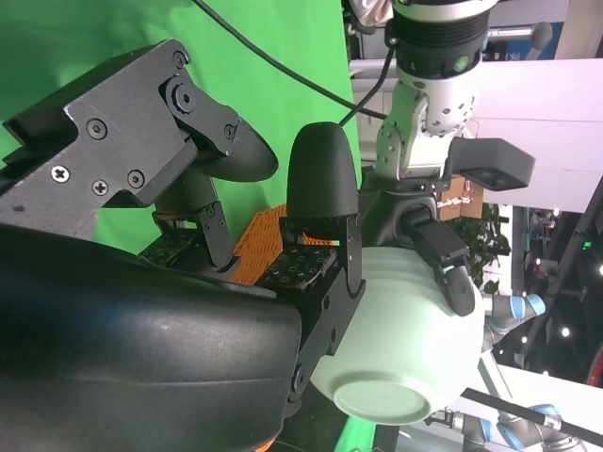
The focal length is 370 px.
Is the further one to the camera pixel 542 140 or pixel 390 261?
pixel 542 140

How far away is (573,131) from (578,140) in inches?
3.12

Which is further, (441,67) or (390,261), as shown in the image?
(390,261)

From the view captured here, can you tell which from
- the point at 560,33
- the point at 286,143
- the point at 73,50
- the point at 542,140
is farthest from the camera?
the point at 560,33

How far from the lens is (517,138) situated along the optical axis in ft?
7.69

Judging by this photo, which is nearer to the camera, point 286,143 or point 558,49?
point 286,143

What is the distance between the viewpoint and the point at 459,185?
235.7 centimetres

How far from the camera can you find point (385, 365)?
12.24 inches

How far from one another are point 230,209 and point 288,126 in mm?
195

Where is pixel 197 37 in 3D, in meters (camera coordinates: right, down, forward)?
(-0.110, -0.189, 0.365)

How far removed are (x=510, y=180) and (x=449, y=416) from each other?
1.29 meters

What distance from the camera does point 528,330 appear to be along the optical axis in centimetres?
485.5

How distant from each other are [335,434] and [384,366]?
63.9cm

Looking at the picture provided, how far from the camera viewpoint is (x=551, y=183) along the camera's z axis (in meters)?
2.47

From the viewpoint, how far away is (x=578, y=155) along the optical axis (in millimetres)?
2279

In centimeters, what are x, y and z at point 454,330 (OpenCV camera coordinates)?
(13.0, 9.3, 32.1)

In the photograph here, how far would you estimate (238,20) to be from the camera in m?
0.43

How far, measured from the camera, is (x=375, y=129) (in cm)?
236.6

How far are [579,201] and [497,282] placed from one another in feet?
7.30

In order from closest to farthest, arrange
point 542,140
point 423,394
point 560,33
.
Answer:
1. point 423,394
2. point 542,140
3. point 560,33

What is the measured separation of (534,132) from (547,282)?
3.24 m

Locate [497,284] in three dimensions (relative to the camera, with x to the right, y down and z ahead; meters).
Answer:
(2.347, 0.735, 4.470)

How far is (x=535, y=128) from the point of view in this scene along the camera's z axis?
7.415ft
